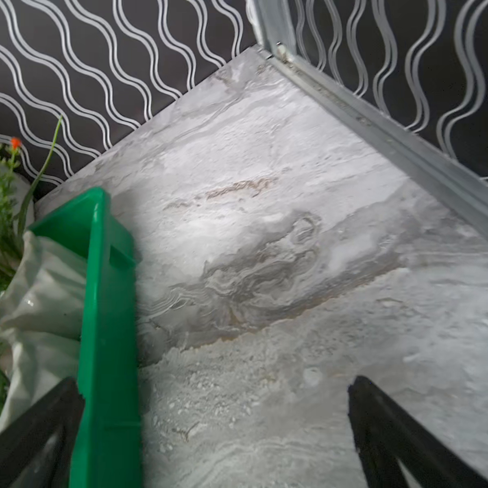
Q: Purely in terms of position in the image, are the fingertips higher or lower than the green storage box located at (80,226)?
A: lower
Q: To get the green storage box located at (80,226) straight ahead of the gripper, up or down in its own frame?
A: down
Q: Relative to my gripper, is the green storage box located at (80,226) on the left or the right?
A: left
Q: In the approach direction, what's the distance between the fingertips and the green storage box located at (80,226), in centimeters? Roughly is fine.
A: ~19 cm
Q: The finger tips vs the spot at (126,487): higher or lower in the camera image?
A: higher
